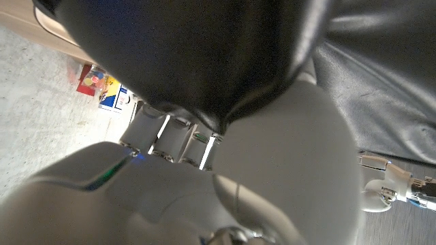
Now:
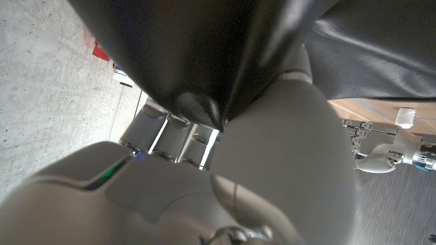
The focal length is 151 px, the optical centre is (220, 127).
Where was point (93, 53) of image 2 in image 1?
[78, 89]
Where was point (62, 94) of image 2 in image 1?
[40, 134]
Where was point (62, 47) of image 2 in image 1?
[42, 88]
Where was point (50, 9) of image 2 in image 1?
[31, 55]
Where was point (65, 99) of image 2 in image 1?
[43, 139]
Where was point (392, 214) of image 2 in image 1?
[391, 230]
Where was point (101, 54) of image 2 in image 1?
[87, 89]
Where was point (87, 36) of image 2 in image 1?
[71, 74]
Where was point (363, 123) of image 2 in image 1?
hidden
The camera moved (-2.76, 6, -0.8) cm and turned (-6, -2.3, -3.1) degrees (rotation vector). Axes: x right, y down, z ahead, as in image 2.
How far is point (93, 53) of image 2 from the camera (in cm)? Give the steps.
In image 1: (78, 89)
Lens distortion: small, but non-square pixels can throw off triangulation
Estimated depth ≈ 84.3 cm
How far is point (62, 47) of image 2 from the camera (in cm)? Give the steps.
In image 1: (42, 88)
Lens distortion: small, but non-square pixels can throw off triangulation
Estimated depth ≈ 64.3 cm
